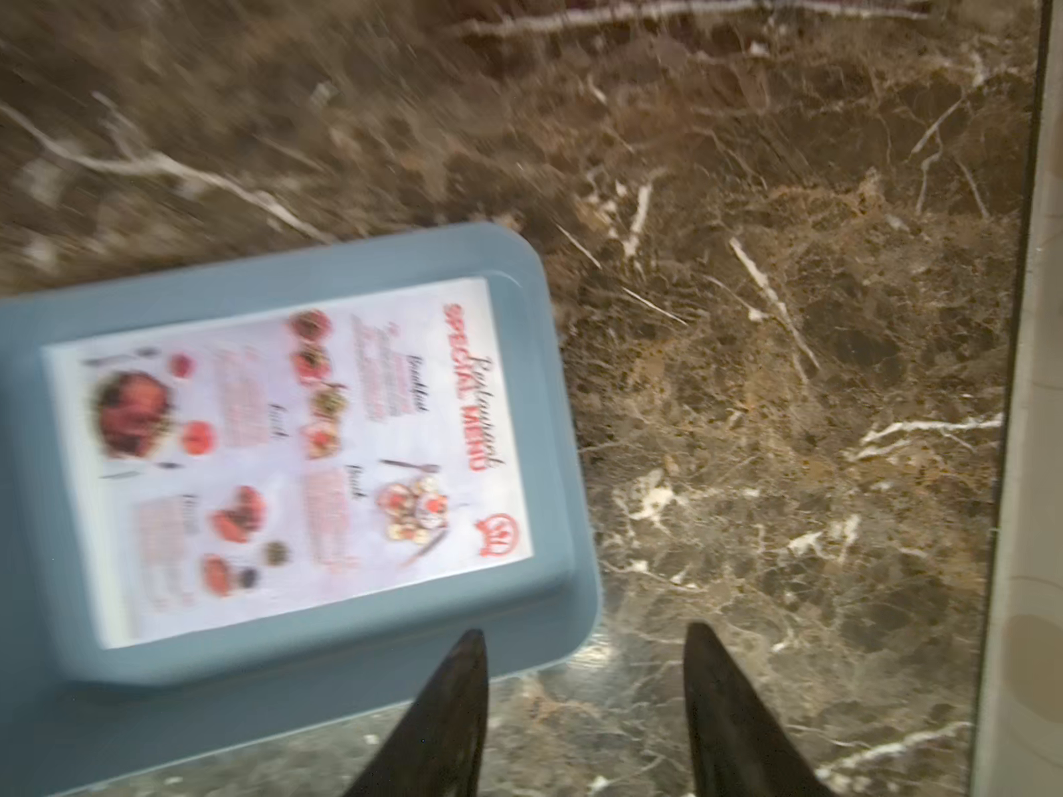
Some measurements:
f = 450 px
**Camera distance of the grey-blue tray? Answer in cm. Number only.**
21.1

